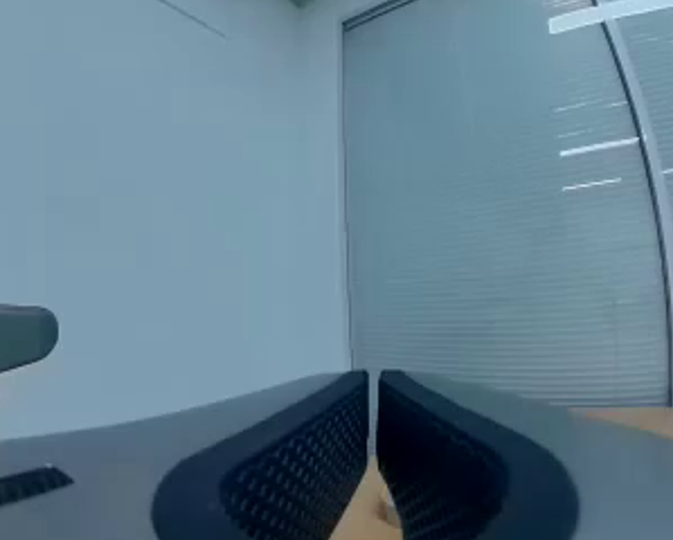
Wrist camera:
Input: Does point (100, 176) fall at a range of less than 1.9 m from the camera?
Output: yes
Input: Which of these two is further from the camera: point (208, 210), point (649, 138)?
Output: point (208, 210)
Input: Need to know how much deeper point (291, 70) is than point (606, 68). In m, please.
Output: 0.670 m
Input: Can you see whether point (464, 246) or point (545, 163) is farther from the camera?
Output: point (464, 246)
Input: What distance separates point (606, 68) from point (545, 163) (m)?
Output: 0.354 m
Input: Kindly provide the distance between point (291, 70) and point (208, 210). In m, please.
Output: 0.774 m
